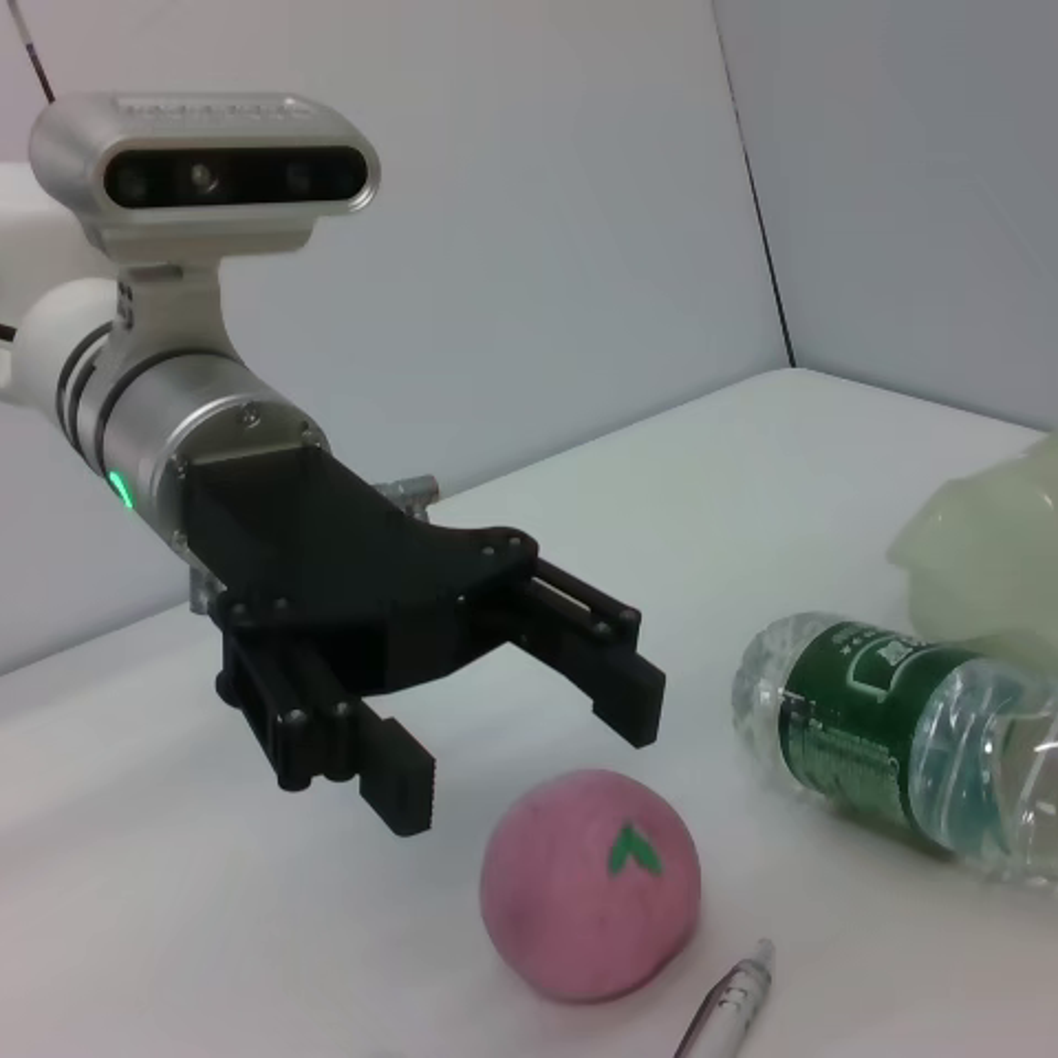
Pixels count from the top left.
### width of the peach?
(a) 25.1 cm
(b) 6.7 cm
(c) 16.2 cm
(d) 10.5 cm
(b) 6.7 cm

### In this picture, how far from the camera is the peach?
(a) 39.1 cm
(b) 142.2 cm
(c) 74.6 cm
(a) 39.1 cm

